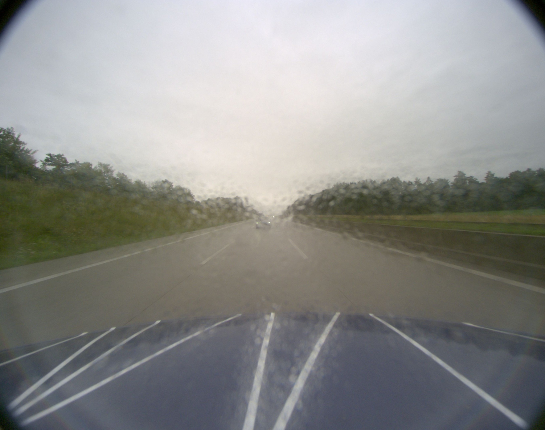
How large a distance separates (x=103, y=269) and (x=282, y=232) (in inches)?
527

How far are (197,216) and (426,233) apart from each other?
37065 mm

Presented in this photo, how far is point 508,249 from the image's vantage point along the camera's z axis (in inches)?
180

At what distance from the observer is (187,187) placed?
189 ft

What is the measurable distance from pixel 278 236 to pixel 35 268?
39.7 feet

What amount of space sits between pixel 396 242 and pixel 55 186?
30.5 m

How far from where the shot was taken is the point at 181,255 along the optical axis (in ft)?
28.0

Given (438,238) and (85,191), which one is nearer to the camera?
(438,238)

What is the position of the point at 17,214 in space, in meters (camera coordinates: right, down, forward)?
(-17.03, -0.16, 12.74)

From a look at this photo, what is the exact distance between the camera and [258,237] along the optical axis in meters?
14.2

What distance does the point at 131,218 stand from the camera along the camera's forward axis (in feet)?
70.3

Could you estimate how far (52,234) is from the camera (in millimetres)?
12562

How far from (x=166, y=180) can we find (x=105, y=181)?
48.9 feet

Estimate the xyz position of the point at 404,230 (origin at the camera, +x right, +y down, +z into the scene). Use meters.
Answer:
(5.56, 0.58, 8.15)

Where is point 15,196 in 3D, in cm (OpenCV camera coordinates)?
(-1938, -158, 1436)

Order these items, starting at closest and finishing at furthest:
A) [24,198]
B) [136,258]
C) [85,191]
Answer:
[136,258] < [24,198] < [85,191]

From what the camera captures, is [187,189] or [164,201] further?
[187,189]

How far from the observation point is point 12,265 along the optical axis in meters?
7.10

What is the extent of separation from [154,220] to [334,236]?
2277 centimetres

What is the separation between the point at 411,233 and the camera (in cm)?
772

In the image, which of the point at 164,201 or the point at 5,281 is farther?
the point at 164,201

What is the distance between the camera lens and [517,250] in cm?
442

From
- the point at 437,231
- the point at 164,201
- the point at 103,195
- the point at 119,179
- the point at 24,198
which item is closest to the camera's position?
the point at 437,231
